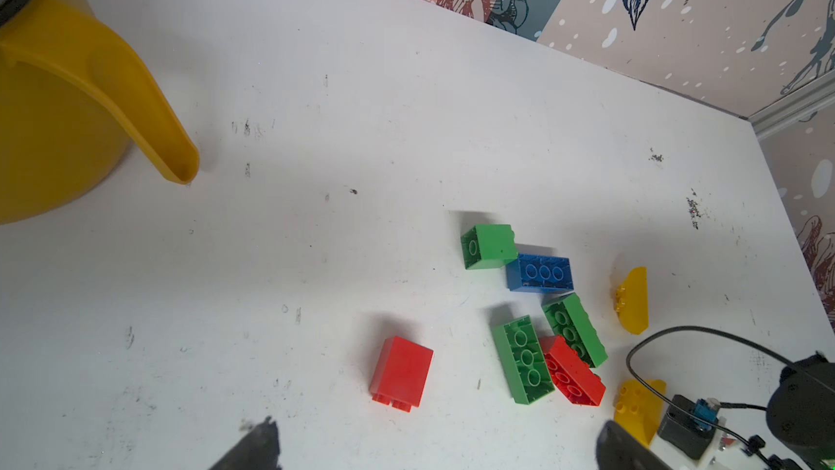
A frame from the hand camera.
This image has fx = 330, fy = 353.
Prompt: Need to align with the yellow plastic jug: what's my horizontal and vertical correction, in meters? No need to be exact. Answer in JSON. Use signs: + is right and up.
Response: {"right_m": -0.19, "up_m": 0.07}

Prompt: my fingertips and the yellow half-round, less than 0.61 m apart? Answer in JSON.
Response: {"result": true}

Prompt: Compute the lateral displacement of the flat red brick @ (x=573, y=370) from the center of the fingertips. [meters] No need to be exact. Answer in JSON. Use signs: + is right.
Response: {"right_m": 0.12}

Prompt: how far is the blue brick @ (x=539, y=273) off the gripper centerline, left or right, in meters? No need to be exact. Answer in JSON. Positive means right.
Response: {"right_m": 0.10}

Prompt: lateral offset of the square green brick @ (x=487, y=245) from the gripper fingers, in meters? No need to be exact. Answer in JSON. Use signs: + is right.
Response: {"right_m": 0.05}

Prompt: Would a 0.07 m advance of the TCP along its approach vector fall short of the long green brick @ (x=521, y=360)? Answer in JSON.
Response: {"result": true}

